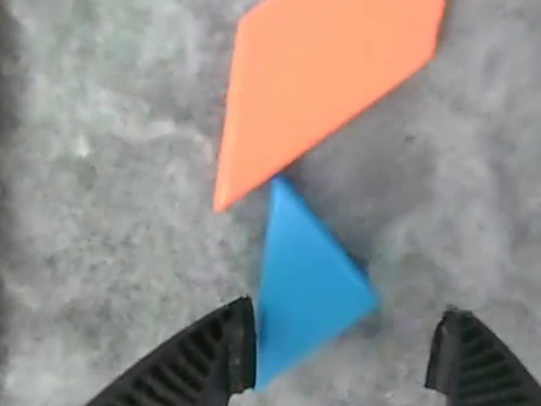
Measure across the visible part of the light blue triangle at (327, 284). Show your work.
Actual size ~ 2.2 cm
Edges: (261, 282), (370, 286)
Size in pixels = sqrt((370 - 261)**2 + (286 - 282)**2) = 109 px
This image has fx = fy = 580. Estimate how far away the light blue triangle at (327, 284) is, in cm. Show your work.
Distance from the camera = focal length * actual size / size in pixels = 580 * 2.2 / 109 = 11.7 cm
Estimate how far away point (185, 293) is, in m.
0.125
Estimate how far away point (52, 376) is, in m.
0.129
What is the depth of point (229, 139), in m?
0.107
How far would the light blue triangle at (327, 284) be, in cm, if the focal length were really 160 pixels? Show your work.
Distance from the camera = focal length * actual size / size in pixels = 160 * 2.2 / 109 = 3.2 cm
